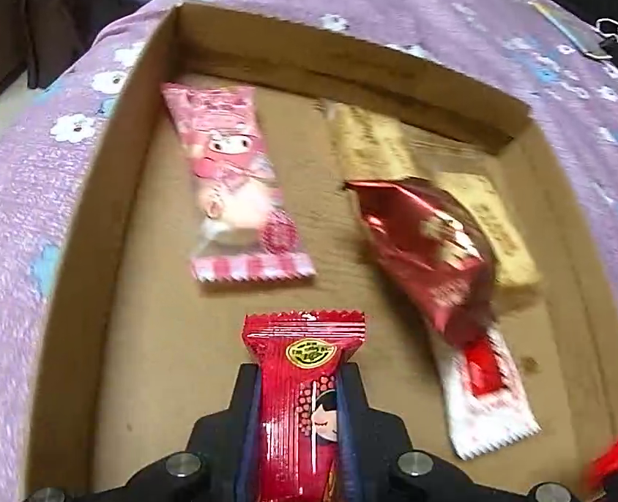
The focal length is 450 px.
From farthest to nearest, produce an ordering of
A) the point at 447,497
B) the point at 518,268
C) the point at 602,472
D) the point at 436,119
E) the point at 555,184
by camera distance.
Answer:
the point at 436,119
the point at 555,184
the point at 518,268
the point at 602,472
the point at 447,497

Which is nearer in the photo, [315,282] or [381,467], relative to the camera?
[381,467]

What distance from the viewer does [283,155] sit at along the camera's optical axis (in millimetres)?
192

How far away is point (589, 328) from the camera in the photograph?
0.178 metres

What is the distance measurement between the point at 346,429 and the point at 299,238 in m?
0.078

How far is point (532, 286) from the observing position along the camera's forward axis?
0.192m

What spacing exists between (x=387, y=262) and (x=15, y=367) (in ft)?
0.412

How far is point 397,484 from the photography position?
0.074 meters

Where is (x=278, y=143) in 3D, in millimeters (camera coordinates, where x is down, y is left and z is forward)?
(-47, 13, 195)

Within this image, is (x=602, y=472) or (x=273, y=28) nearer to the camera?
(x=602, y=472)

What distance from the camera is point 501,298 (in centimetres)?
18.9

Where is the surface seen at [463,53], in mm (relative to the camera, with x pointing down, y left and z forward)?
(-159, -124, 322)

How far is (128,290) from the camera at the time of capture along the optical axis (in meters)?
0.138

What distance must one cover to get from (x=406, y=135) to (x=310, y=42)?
0.217 feet

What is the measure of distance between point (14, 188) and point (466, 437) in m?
0.193

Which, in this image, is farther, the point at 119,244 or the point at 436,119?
the point at 436,119

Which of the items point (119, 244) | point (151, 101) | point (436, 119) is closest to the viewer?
point (119, 244)

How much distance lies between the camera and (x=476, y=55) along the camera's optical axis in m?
0.329

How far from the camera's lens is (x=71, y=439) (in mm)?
97

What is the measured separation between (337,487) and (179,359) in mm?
62

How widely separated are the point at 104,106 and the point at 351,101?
0.402ft

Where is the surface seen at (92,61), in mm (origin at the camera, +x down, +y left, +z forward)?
(-99, 112, 200)

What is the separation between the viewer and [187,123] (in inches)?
6.51
